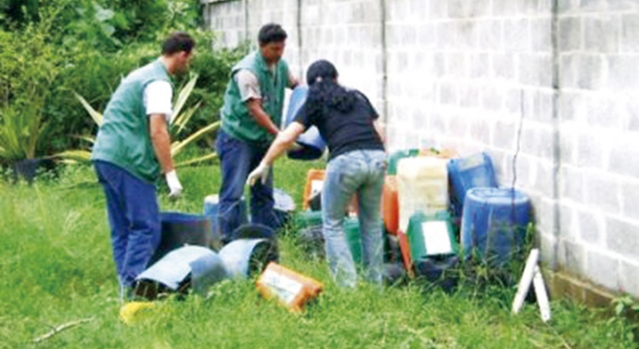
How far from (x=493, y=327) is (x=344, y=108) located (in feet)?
6.00

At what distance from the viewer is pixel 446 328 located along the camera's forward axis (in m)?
6.77

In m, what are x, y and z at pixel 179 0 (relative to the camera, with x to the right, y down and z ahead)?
(-2.20, -2.74, 17.55)

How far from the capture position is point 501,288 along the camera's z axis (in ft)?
24.5

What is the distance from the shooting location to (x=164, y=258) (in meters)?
7.39

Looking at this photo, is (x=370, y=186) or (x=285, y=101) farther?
(x=285, y=101)

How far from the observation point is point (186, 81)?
14422 millimetres

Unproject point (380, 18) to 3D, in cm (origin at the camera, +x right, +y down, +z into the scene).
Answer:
(59, -151, 1080)

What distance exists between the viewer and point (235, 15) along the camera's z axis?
54.2 ft

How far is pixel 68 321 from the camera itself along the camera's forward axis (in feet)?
22.1

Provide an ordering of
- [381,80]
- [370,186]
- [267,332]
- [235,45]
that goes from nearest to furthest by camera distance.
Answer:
[267,332] → [370,186] → [381,80] → [235,45]

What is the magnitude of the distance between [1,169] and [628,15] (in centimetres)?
857

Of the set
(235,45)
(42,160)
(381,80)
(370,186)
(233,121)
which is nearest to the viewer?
(370,186)

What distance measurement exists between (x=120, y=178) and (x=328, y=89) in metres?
1.55

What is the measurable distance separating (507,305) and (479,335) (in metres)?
0.89

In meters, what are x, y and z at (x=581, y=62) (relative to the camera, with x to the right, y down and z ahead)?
(1.62, -0.69, 6.93)

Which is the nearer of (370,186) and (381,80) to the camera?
(370,186)

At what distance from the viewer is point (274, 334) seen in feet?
20.6

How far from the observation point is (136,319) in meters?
6.65

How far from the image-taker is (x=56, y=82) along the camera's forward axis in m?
13.9

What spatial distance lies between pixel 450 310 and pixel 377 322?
0.89 metres

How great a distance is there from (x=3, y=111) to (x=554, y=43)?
314 inches

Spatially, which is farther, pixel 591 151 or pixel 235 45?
pixel 235 45
